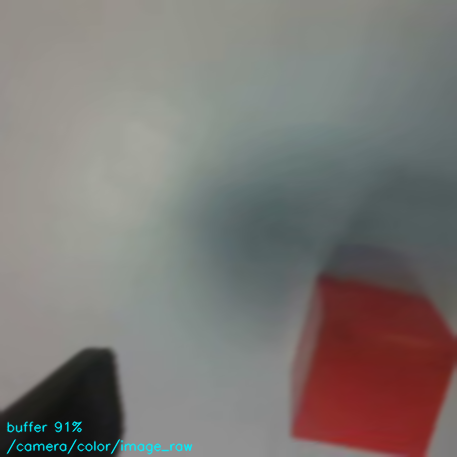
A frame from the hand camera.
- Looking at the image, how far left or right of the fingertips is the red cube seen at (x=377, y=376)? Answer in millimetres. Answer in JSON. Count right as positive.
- {"right_mm": 23}
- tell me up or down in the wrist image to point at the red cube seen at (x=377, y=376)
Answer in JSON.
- {"estimate": "down"}
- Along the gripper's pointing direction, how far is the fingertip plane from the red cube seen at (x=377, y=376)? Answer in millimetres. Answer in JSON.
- {"estimate_mm": 31}
